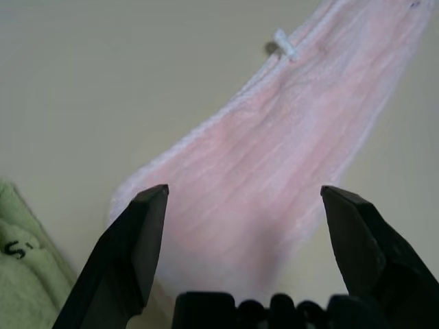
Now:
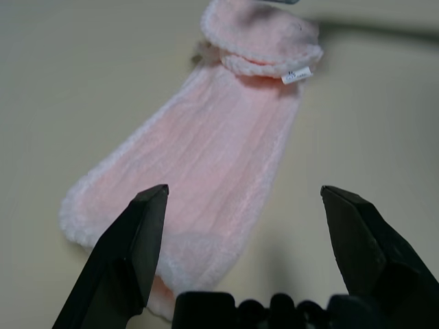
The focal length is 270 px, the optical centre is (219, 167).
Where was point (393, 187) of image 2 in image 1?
out of view
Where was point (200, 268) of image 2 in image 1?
[293, 216]
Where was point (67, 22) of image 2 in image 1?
out of view
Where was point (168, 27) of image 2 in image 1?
out of view
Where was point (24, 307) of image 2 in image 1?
hidden
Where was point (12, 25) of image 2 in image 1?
out of view
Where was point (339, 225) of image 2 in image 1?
on the gripper
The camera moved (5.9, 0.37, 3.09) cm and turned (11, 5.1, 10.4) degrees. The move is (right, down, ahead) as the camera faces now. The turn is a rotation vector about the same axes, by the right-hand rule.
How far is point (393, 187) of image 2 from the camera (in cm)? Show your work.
Match in image 1: out of view, so can't triangulate
Estimated depth ≈ 21.0 cm
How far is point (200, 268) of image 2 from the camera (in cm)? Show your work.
Match in image 1: (293, 216)
Lens distortion: small
With the camera's turn undone = (293, 216) rotated by (-11, -5.1, -10.4) degrees = (283, 257)
Disparity in x = 283 - 200 = 83 px
Pixels from centre = 283 - 219 = 64 px
Depth = (focal length · move right - pixels from centre · move ahead) / disparity = (270 · 5.9 - 64 · 3.09) / 83 = (1593 - 197.76) / 83 = 1395.24 / 83 = 16.8 cm
